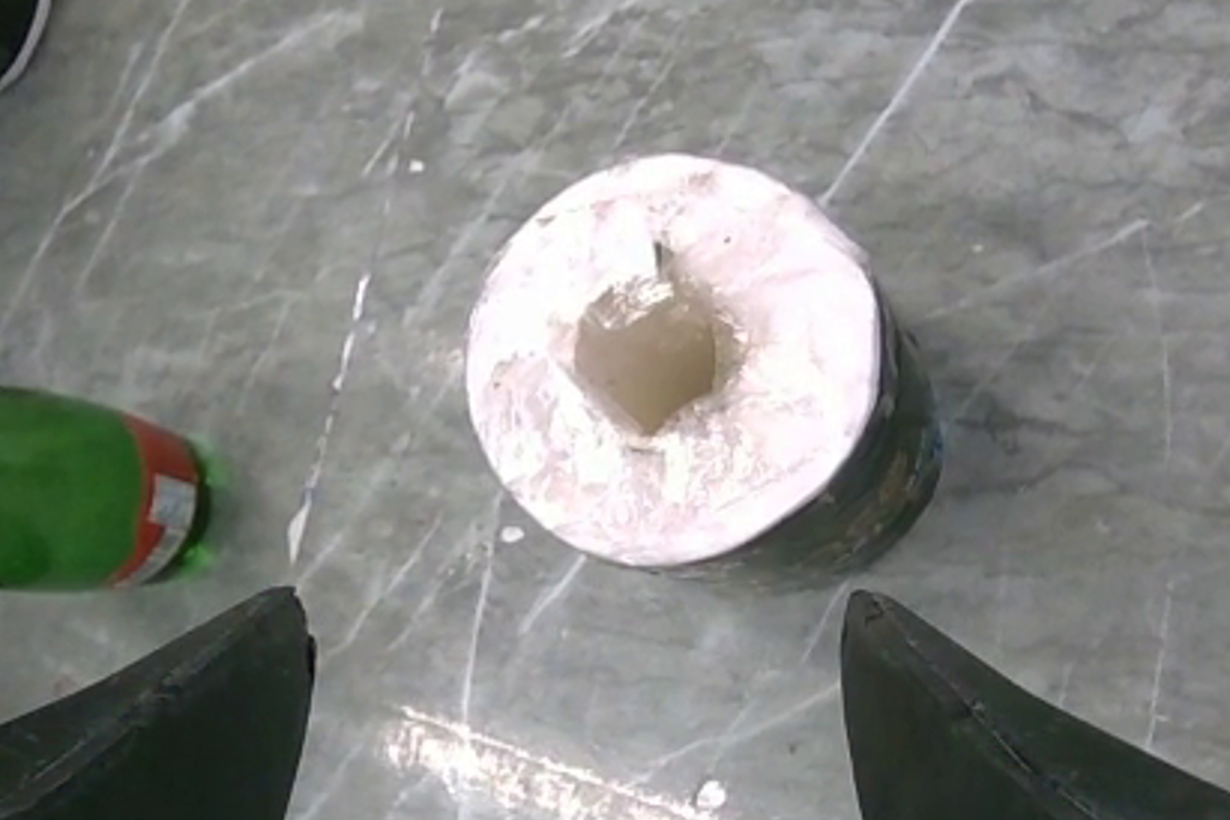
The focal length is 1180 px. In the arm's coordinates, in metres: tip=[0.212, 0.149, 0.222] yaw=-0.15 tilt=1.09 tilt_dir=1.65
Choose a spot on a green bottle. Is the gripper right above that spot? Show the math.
Green bottle: at (13, 489)
Spot straight below the gripper: (896, 655)
Error right in the image ≈ -0.251 m
Error up in the image ≈ 0.050 m
Image right, in the arm's axes = (cos(yaw), sin(yaw)) = (cos(-0.15), sin(-0.15)) = (0.989, -0.149)
Image up, in the arm's axes = (-sin(yaw), cos(yaw)) = (0.149, 0.989)
Move = error right × image right + error up × image up = -0.251 × (0.989, -0.149) + 0.050 × (0.149, 0.989) = (-0.241, 0.087) m
New position = tip + move = (0.212, 0.149) + (-0.241, 0.087) = (-0.029, 0.236) m
Length of the move = √((-0.241)² + 0.087²) = 0.256 m
Lined up (within 0.02 m)? 0.256 ≥ 0.02, so no
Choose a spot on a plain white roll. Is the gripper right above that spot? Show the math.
Plain white roll: at (686, 495)
Spot straight below the gripper: (896, 655)
Error right in the image ≈ -0.024 m
Error up in the image ≈ 0.033 m
Image right, in the arm's axes = (cos(yaw), sin(yaw)) = (cos(-0.15), sin(-0.15)) = (0.989, -0.149)
Image up, in the arm's axes = (-sin(yaw), cos(yaw)) = (0.149, 0.989)
Move = error right × image right + error up × image up = -0.024 × (0.989, -0.149) + 0.033 × (0.149, 0.989) = (-0.019, 0.036) m
New position = tip + move = (0.212, 0.149) + (-0.019, 0.036) = (0.193, 0.185) m
Length of the move = √((-0.019)² + 0.036²) = 0.041 m
Lined up (within 0.02 m)? 0.041 ≥ 0.02, so no
